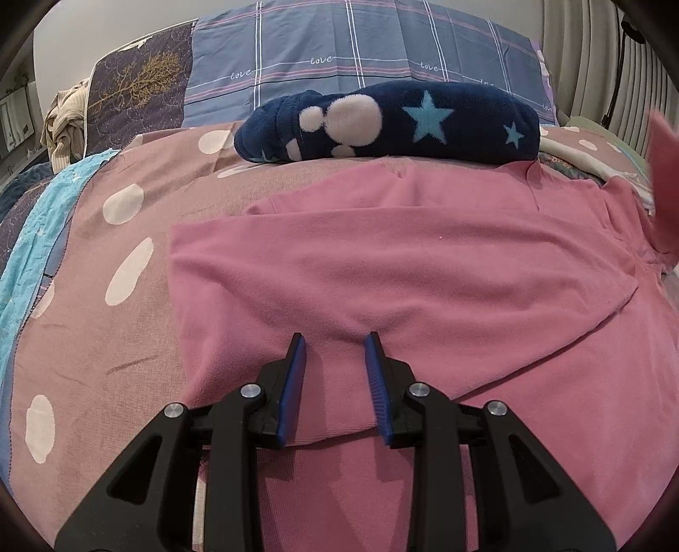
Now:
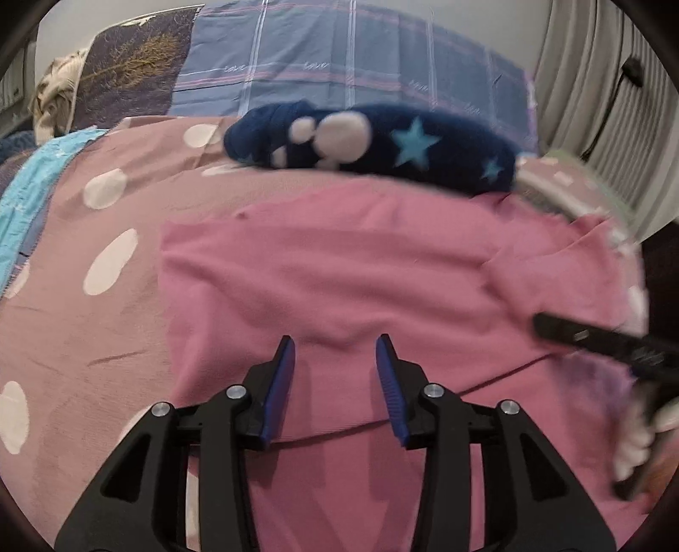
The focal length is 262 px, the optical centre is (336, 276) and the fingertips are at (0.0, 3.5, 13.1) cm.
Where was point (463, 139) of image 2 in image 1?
[477, 105]
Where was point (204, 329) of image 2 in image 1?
[217, 331]
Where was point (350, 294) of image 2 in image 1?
[369, 283]
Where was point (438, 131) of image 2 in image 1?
[450, 102]
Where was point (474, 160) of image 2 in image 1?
[494, 126]
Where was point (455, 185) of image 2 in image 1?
[476, 157]
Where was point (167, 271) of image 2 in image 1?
[176, 274]
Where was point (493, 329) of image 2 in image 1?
[533, 308]
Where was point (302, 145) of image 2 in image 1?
[312, 135]
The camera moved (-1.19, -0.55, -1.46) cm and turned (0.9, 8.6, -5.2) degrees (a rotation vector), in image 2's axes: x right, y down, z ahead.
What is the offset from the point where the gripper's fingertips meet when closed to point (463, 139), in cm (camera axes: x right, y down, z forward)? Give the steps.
In image 1: (477, 105)
Lens distortion: too large to triangulate
Estimated depth ≈ 23.5 cm
Right of the camera ≈ 14.0 cm
Down from the camera ≈ -15.0 cm
Offset = (right, down, depth) − fingertips = (14.0, -15.0, 23.5) − (0.0, 3.5, 13.1) = (14.0, -18.5, 10.4) cm
Would the fingertips close on that exact spot? no
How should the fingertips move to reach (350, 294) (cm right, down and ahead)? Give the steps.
In image 1: (369, 283)
Lens distortion: small
With the camera's turn undone = (369, 283) rotated by (-0.9, -8.6, 5.2) degrees = (329, 288)
Disparity in x = 329 − 350 = -21 px
Pixels from centre = 329 − 336 = -7 px
Depth = (focal length × move right − pixels from centre × move ahead) / disparity = (262 × (-1.19) − (-7) × (-1.46)) / (-21) = (-311.78 − 10.22) / (-21) = -322 / (-21) = 15.3 cm
Right of the camera = (x − centre x) × depth / focal length = (350 − 336) × 15.3 / 262 = 0.8 cm
Down from the camera = (y − centre y) × depth / focal length = (294 − 276) × 15.3 / 262 = 1.1 cm
Offset = (right, down, depth) − fingertips = (0.8, 1.1, 15.3) − (0.0, 3.5, 13.1) = (0.8, -2.4, 2.2) cm
Would the fingertips close on that exact spot? no
